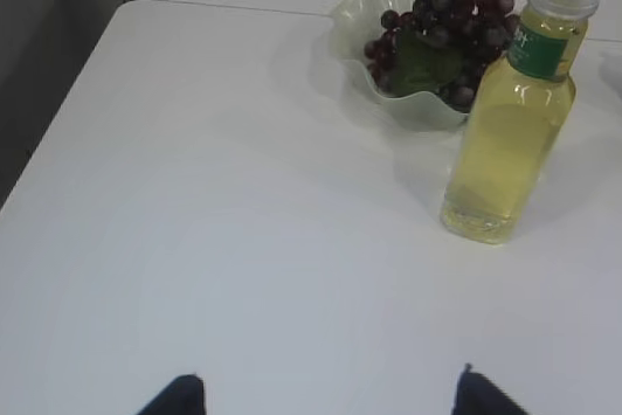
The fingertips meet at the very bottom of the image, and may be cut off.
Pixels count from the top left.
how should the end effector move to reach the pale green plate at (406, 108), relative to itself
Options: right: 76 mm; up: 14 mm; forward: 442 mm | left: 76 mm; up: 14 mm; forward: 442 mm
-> right: 76 mm; up: 14 mm; forward: 442 mm
